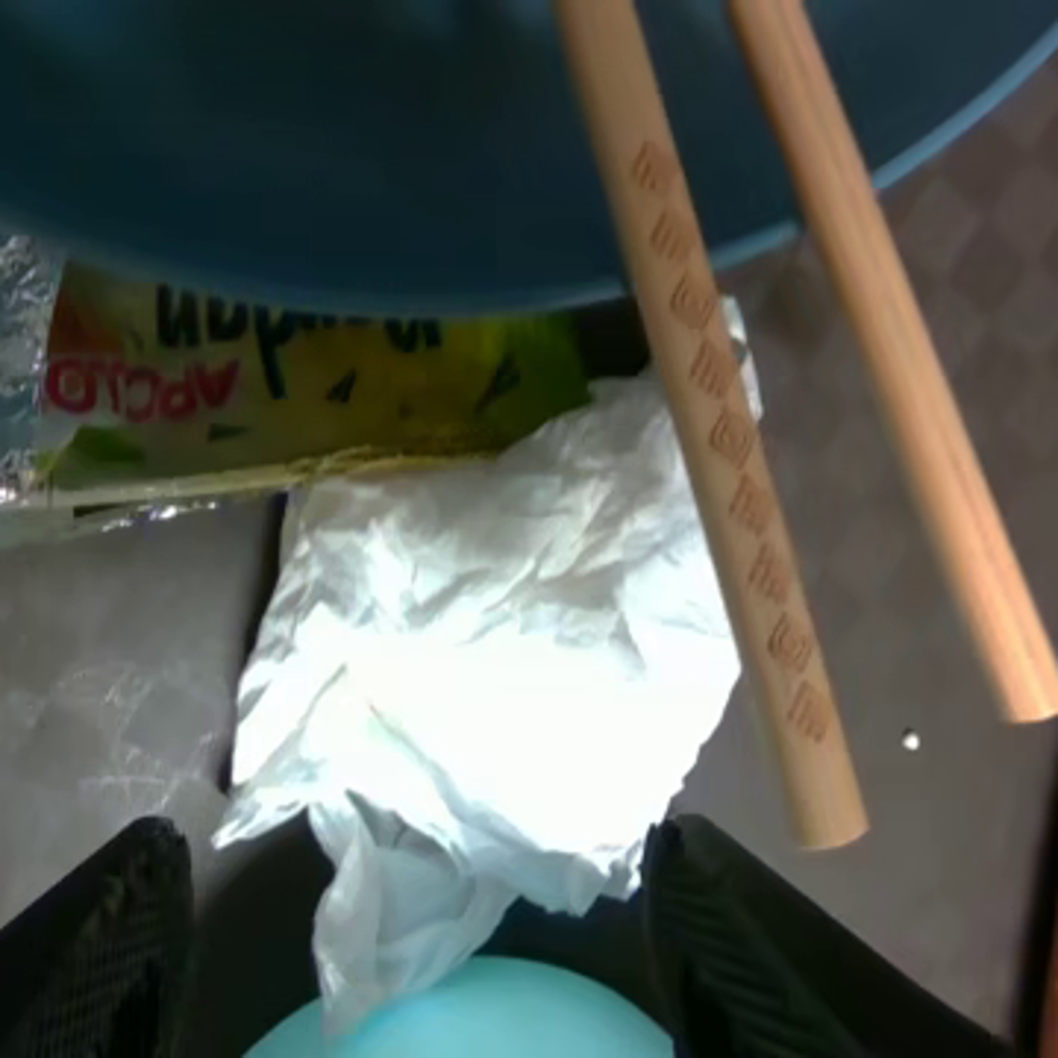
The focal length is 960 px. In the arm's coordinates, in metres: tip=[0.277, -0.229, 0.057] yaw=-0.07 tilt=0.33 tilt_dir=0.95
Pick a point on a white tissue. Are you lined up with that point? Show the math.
White tissue: pixel (492, 677)
Going straight down, the gripper lands at: (347, 702)
Gap right in the image ≈ 0.020 m
Gap up in the image ≈ 0.005 m
Image right, in the arm's axes = (cos(yaw), sin(yaw)) = (cos(-0.07), sin(-0.07)) = (0.998, -0.070)
Image up, in the arm's axes = (-sin(yaw), cos(yaw)) = (0.070, 0.998)
Move = gap right · image right + gap up · image up = 0.020 · (0.998, -0.070) + 0.005 · (0.070, 0.998) = (0.020, 0.004) m
New position = tip + move = (0.277, -0.229) + (0.020, 0.004) = (0.297, -0.225) m
Length of the move = √(0.020² + 0.004²) = 0.02040 m
Lined up (within 0.02 m)? 0.02040 ≥ 0.02, so no
